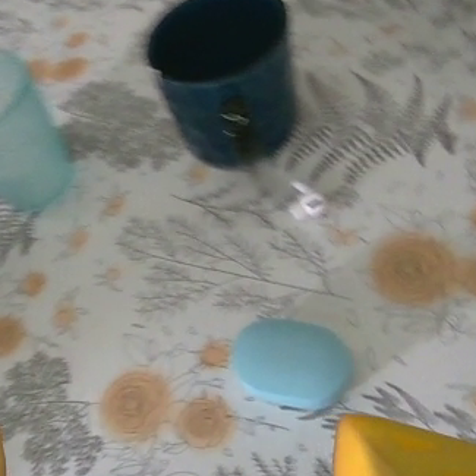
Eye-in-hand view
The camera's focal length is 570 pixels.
**Question:** If the dark blue mug near (218,47) tows the teal cup near (13,138) behind it, which way is the pair heading in the image, left or right?
a. right
b. left
**Answer:** a

**Question:** Would a block dropped immediately to the image-right of the teal cup near (13,138) crowd the space between the teal cup near (13,138) and the dark blue mug near (218,47)?
a. yes
b. no
**Answer:** a

